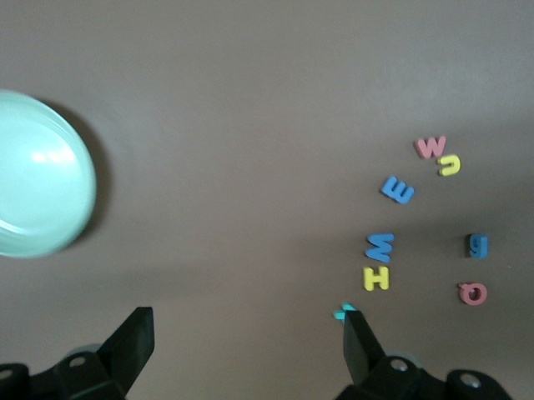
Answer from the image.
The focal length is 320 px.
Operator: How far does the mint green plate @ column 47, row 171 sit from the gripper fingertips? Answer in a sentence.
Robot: It's 38 centimeters.
